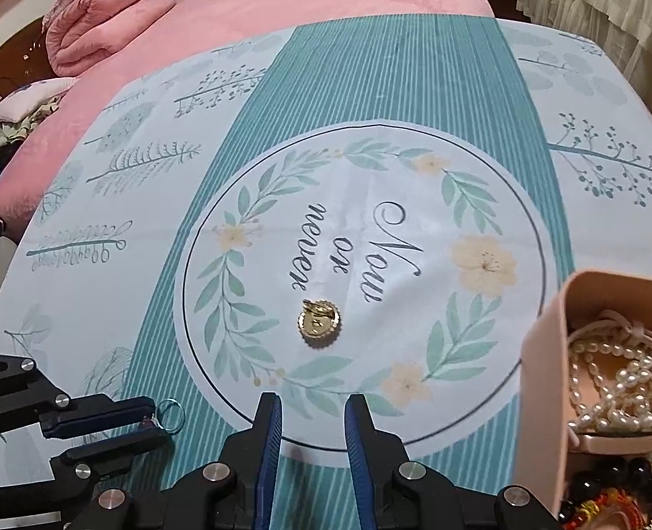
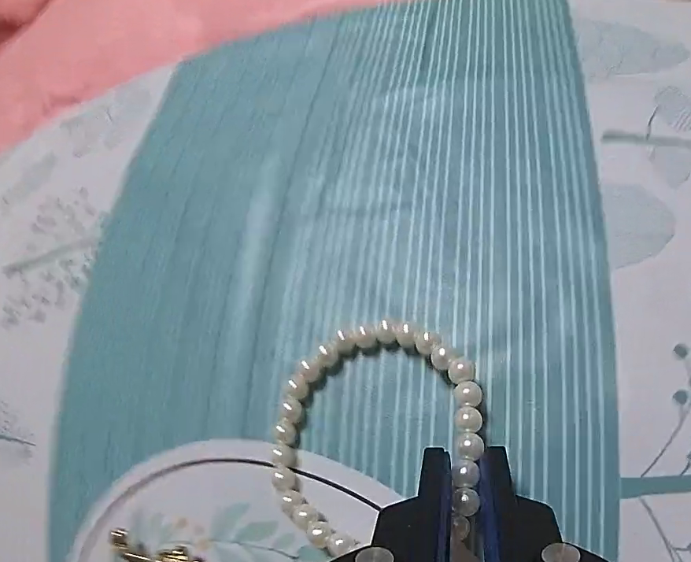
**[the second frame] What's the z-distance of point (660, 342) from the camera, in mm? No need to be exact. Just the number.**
116

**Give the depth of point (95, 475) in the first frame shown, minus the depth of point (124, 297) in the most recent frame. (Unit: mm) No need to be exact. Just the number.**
-90

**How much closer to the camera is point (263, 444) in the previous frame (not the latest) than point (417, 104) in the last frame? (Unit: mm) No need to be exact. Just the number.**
99

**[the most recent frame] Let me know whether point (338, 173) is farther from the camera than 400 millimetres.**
Nope

